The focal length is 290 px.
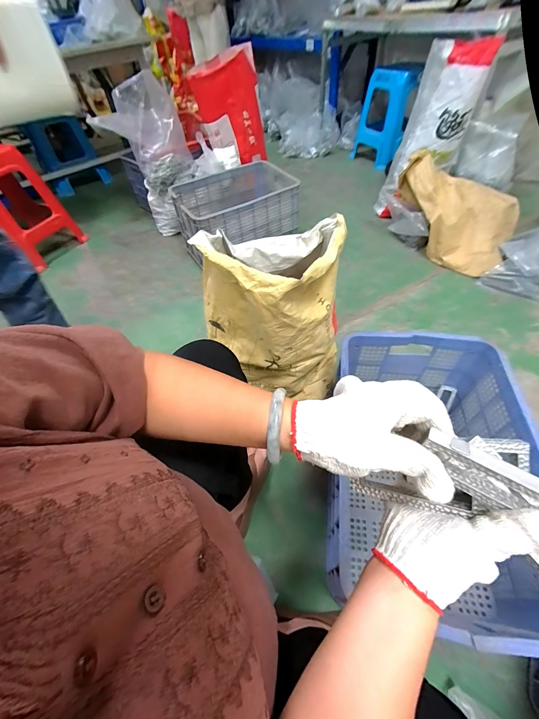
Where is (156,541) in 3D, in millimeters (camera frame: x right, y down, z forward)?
(-72, 115, 184)

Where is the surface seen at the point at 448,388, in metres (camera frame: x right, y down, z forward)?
(0.477, 0.077, 0.774)

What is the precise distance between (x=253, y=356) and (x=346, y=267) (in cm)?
87.7

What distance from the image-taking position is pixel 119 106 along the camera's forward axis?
1.414 metres

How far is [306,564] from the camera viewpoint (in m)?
0.665

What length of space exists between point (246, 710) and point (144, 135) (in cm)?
189.1

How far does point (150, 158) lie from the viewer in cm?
146.7

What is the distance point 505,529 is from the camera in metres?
0.216

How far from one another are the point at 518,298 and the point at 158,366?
1354 mm

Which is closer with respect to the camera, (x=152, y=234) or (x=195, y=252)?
(x=195, y=252)

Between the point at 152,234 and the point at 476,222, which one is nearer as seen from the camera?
the point at 476,222

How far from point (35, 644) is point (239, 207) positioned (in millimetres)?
1326

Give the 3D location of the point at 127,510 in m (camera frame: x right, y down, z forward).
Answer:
(-0.089, 0.094, 0.181)

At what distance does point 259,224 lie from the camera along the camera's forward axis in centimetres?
132.3

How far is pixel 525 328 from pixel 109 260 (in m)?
1.840

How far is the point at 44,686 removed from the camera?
11.3 cm

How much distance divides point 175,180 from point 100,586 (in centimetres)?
172.6

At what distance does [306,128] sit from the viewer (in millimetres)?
2259

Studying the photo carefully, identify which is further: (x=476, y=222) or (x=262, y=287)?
(x=476, y=222)

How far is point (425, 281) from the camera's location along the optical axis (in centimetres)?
124.3

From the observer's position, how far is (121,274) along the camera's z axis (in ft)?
4.725

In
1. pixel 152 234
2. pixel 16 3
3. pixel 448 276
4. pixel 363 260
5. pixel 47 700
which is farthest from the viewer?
pixel 152 234

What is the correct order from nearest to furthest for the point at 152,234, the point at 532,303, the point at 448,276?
the point at 532,303, the point at 448,276, the point at 152,234
